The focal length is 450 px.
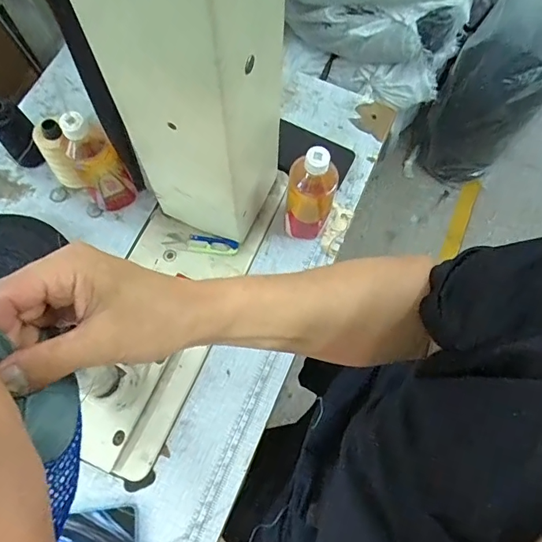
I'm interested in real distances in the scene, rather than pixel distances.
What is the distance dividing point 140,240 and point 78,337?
1.602ft

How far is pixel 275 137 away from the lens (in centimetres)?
64.7

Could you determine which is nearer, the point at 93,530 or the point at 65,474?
the point at 65,474

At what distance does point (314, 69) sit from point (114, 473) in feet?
3.77

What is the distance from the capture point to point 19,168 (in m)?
0.73

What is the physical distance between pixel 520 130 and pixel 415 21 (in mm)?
498

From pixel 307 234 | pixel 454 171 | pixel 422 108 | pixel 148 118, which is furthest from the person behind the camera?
pixel 454 171

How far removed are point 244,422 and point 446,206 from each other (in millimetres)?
1102

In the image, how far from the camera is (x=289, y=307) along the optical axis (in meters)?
0.31

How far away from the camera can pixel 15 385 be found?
232 mm

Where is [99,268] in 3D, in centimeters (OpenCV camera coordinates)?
(-9.6, -0.1, 25.0)

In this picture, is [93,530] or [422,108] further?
[422,108]

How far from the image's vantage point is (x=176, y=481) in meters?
0.58

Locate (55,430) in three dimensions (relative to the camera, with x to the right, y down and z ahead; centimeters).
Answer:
(-11.9, 8.8, 24.6)

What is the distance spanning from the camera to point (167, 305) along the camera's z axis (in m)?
0.26

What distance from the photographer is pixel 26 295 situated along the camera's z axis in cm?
23.9

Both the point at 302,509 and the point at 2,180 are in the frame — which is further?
the point at 2,180

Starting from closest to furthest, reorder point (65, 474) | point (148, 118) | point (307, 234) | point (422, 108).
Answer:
point (65, 474)
point (148, 118)
point (307, 234)
point (422, 108)

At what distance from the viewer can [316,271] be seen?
347 millimetres

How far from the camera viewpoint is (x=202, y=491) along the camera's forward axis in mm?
581

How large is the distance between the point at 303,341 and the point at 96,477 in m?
0.41

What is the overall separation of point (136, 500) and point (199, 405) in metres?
0.14

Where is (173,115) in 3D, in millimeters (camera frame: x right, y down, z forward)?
(-99, -157, 452)
